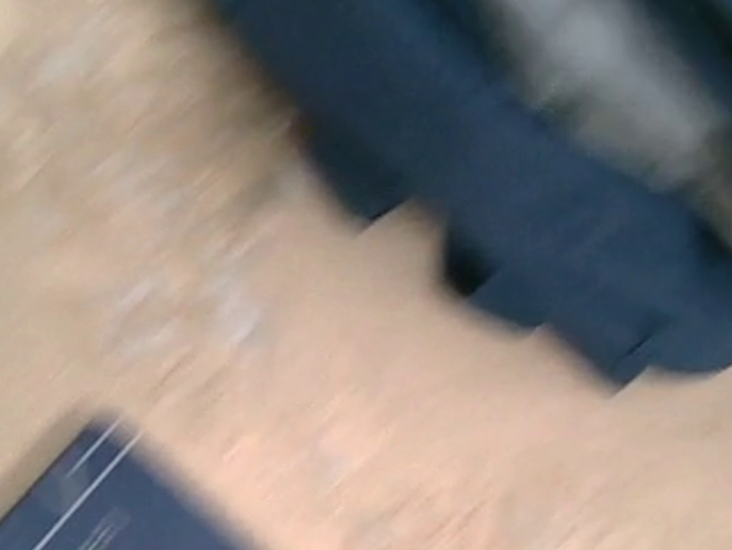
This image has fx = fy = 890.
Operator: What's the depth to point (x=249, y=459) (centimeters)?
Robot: 21.3cm
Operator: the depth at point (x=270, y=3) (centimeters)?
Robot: 22.1cm
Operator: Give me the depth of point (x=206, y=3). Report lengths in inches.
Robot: 9.6in
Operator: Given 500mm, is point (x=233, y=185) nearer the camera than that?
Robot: yes
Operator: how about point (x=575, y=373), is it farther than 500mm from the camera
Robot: no
